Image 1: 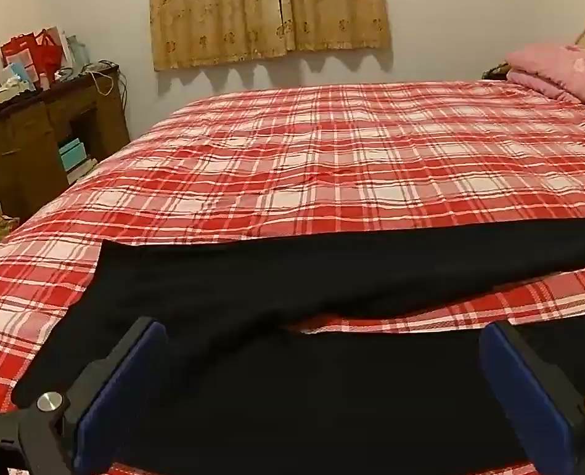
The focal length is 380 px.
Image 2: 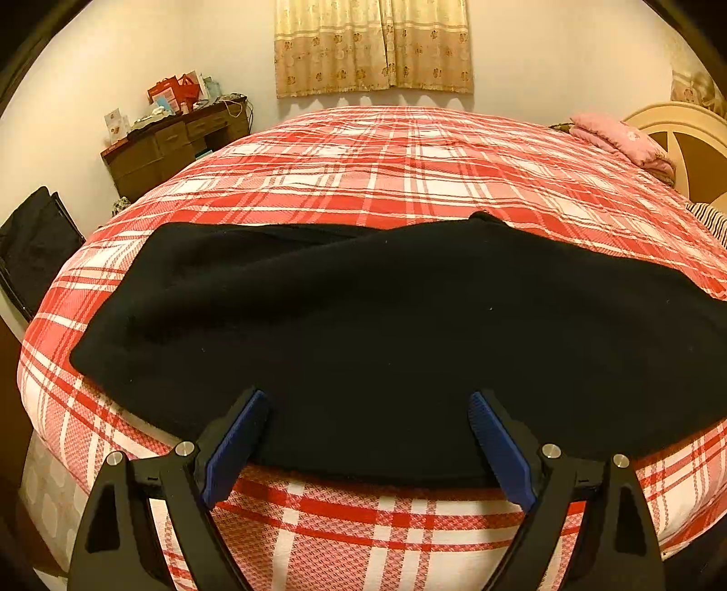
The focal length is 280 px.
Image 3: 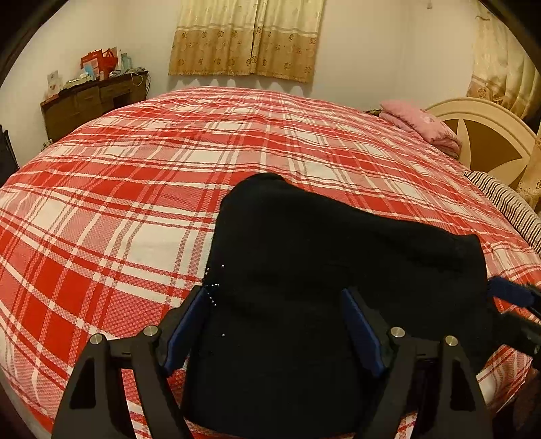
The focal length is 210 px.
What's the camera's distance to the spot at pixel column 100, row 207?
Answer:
16.3 centimeters
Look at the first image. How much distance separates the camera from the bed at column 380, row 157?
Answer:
74.6 centimeters
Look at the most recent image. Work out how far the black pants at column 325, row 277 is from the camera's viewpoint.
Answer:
11.4 centimeters
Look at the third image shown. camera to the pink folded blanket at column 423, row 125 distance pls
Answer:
89.6 centimeters
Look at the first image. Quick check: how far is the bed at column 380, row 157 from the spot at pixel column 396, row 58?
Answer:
185.3 centimeters
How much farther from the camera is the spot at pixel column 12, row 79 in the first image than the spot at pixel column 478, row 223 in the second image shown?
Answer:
145.0 centimeters
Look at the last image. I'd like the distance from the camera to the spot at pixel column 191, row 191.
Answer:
20.4 centimeters
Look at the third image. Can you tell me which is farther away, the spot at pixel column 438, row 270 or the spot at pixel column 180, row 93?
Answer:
The spot at pixel column 180, row 93
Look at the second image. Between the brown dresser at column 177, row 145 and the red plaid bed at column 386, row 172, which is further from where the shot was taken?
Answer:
The brown dresser
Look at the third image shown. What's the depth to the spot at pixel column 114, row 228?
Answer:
15.2 centimeters
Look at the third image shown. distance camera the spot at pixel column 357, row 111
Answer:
112.9 centimeters
